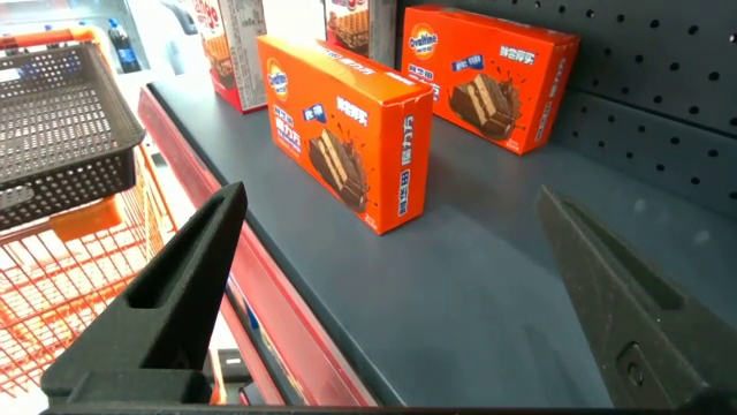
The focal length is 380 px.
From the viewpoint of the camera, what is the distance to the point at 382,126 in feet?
0.74

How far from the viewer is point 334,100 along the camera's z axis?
0.831 ft

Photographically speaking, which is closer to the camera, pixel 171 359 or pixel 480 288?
pixel 171 359

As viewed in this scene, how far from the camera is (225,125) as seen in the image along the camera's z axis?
1.290ft

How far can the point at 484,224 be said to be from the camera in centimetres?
28.4

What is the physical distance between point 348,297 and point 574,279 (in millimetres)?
152

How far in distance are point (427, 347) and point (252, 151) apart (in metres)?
0.24

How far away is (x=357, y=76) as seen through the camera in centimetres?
24.3

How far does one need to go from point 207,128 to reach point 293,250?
0.20 metres

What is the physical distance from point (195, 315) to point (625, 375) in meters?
0.10

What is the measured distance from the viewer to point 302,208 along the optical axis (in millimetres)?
293

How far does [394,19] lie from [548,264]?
37.1 cm

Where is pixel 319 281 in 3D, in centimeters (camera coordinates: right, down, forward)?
(-3.1, 4.6, 24.1)

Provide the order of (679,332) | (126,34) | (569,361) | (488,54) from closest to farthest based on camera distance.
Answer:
(679,332) < (569,361) < (488,54) < (126,34)

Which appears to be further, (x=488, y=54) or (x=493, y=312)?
(x=488, y=54)

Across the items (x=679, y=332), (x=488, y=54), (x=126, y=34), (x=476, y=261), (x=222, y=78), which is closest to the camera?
(x=679, y=332)

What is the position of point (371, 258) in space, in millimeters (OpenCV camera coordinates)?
(2, 33, 256)

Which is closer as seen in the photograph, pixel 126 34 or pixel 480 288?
pixel 480 288

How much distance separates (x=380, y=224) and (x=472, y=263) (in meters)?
0.07

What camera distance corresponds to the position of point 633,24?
28.2cm

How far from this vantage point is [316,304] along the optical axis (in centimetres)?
23.0

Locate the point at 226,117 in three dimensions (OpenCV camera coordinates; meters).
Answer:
(-0.154, -0.101, 0.407)

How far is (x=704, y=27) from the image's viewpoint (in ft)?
0.83
